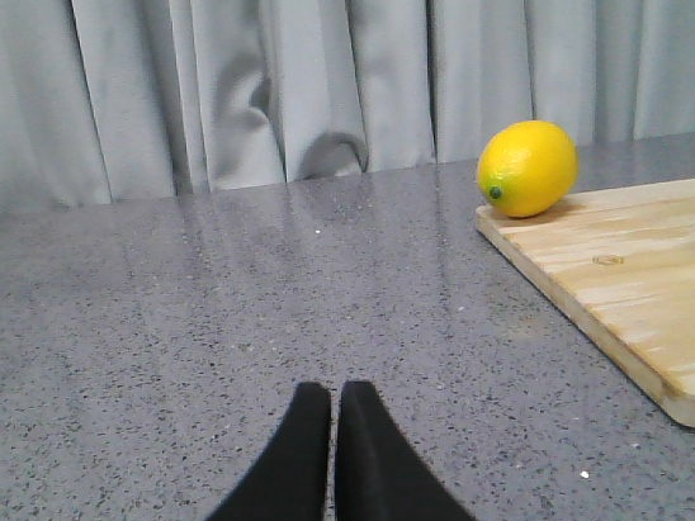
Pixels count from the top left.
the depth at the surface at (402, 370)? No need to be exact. Around 32 cm.
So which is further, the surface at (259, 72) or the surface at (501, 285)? The surface at (259, 72) is farther.
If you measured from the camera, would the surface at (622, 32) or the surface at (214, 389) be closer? The surface at (214, 389) is in front.
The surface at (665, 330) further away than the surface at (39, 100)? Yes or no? no
